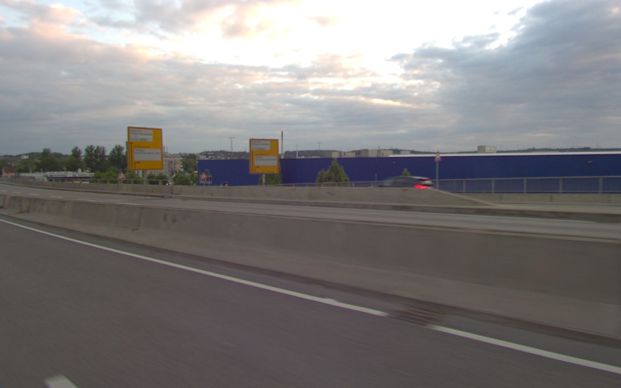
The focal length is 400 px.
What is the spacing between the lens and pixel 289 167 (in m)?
73.8

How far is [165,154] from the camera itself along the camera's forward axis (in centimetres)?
3492

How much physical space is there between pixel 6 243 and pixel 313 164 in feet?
201

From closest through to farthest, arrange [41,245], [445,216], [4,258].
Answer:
[4,258] → [41,245] → [445,216]

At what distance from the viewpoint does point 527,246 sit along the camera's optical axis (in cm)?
467

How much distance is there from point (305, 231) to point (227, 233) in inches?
80.6

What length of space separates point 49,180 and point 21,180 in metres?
14.7

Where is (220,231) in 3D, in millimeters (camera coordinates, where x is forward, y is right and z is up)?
(8269, -1853, -750)

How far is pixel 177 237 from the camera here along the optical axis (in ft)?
30.1

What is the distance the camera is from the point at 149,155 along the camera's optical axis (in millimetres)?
33821

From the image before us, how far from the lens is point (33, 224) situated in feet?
45.5

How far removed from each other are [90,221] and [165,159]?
23.1 m

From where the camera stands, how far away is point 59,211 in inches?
568

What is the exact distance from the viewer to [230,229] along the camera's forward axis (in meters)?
8.02

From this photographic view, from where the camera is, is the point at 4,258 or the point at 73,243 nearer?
the point at 4,258

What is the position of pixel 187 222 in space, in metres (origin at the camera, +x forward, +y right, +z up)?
(9.07, -2.77, -0.62)

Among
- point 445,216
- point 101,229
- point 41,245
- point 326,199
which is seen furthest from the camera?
point 326,199

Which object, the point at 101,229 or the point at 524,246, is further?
the point at 101,229

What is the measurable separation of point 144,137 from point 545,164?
4507 cm

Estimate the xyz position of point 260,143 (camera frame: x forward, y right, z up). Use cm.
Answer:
(4178, -517, 507)

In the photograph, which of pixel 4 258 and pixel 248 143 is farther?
pixel 248 143

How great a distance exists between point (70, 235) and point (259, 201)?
397 inches

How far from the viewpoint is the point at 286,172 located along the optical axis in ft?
244
